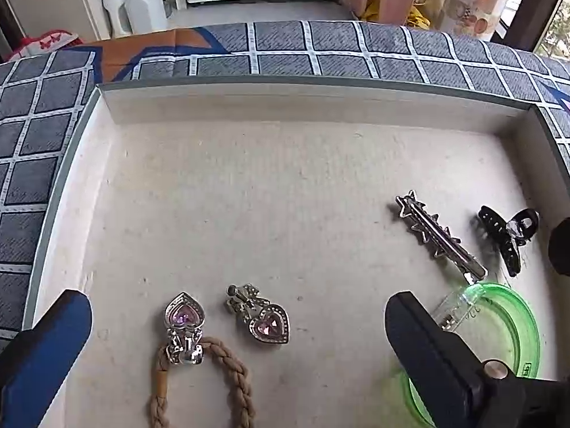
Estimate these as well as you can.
Down or up: in the picture, where is the tray @ (187,186) compared with the silver heart pendant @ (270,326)? Up.
Does the silver heart pendant measure narrower than 3.2 centimeters? True or false? True.
